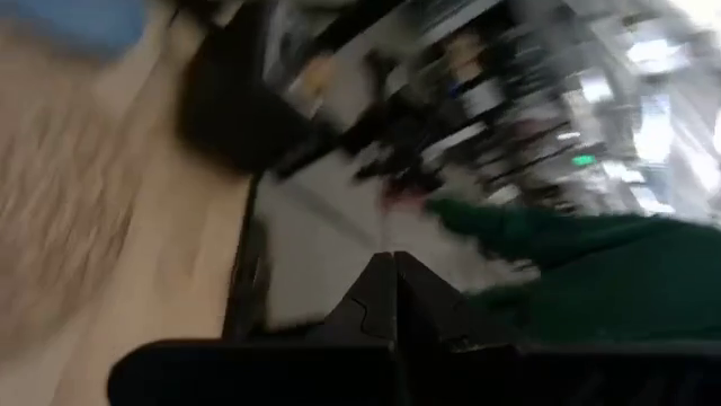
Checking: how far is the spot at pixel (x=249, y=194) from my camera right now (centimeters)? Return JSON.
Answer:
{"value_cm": 56.6}
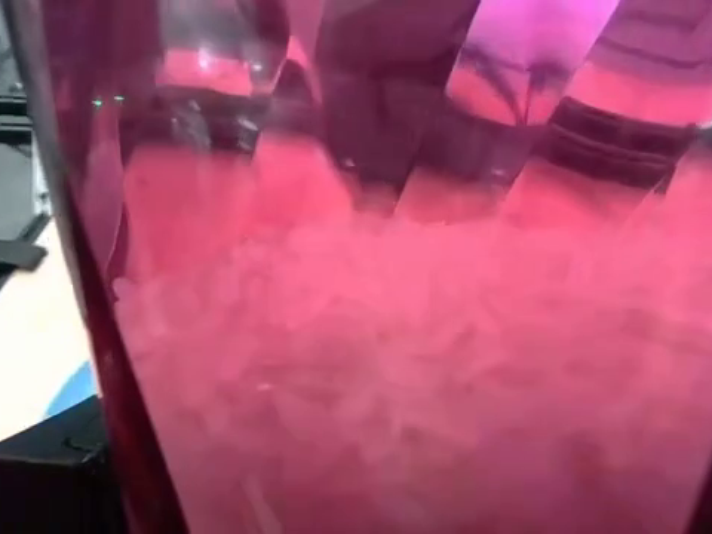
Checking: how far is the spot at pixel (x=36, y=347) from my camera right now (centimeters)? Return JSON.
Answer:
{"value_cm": 34.9}
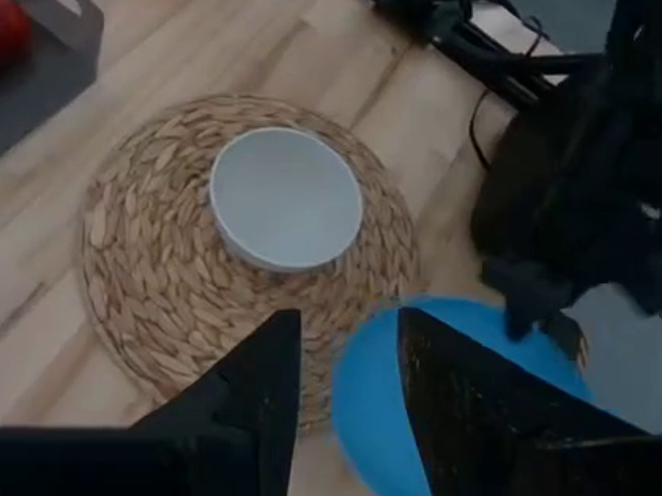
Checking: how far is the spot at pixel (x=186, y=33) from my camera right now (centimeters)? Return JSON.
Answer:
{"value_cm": 61.1}
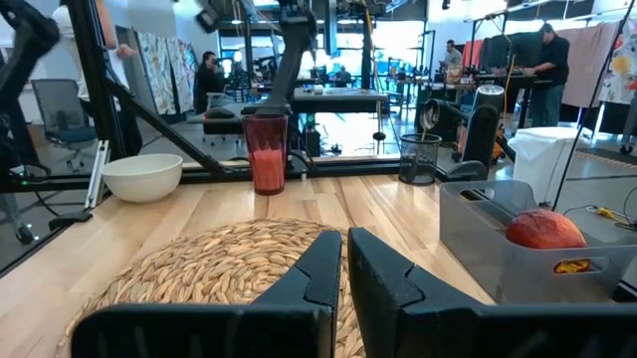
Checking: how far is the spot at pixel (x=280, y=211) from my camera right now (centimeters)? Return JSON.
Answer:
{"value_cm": 59.3}
